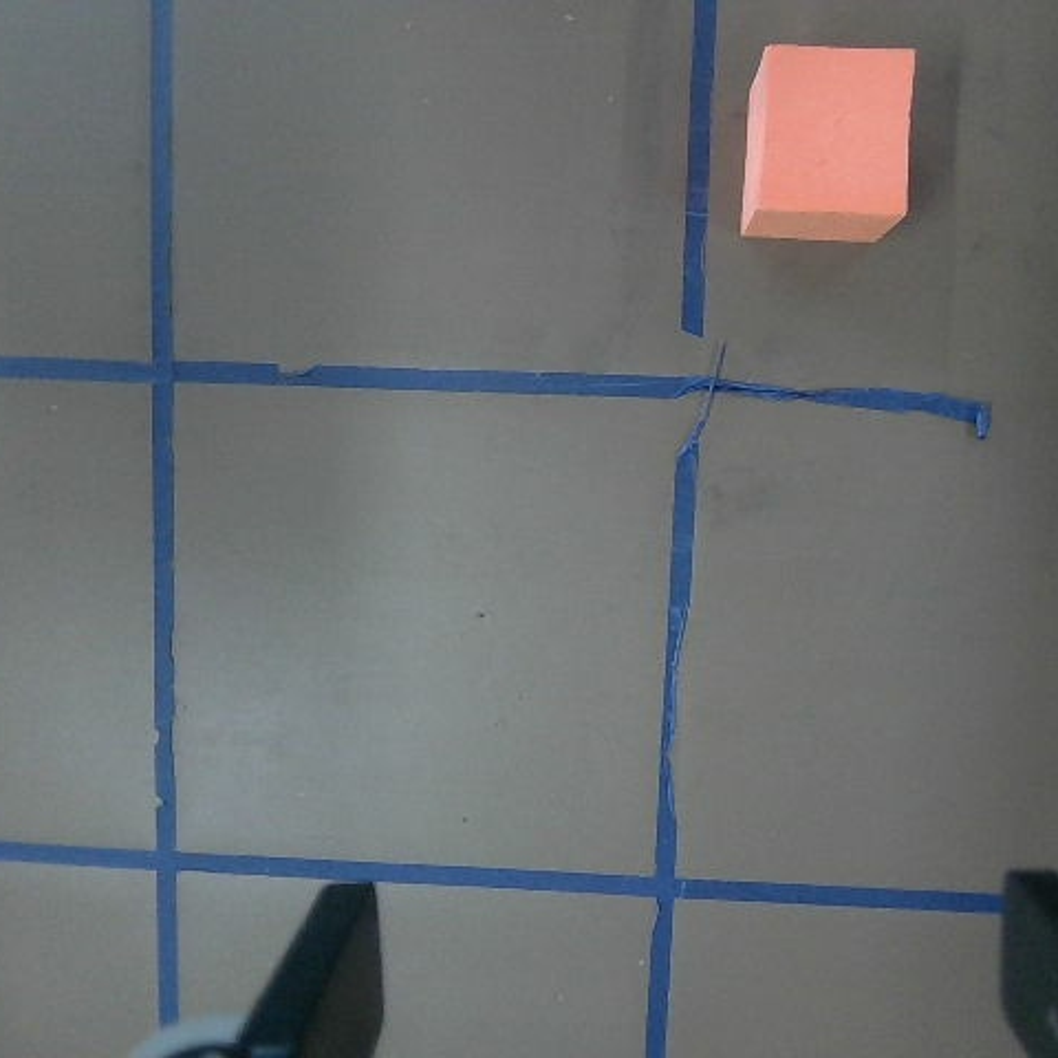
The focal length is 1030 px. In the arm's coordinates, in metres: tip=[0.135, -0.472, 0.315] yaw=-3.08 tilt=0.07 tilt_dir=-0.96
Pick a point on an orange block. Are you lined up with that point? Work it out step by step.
Orange block: pixel (832, 109)
Going straight down, the gripper lands at: (663, 617)
Offset right in the image ~ 0.069 m
Offset up in the image ~ 0.206 m
Image right, in the arm's axes = (cos(yaw), sin(yaw)) = (cos(-3.08), sin(-3.08)) = (-0.998, -0.062)
Image up, in the arm's axes = (-sin(yaw), cos(yaw)) = (0.062, -0.998)
Move = offset right * image right + offset up * image up = 0.069 * (-0.998, -0.062) + 0.206 * (0.062, -0.998) = (-0.056, -0.210) m
Goal = tip + move = (0.135, -0.472) + (-0.056, -0.210) = (0.079, -0.682) m
Length of the move = sqrt((-0.056)**2 + (-0.210)**2) = 0.217 m
Lined up (within 0.02 m)? 0.217 >= 0.02, so no
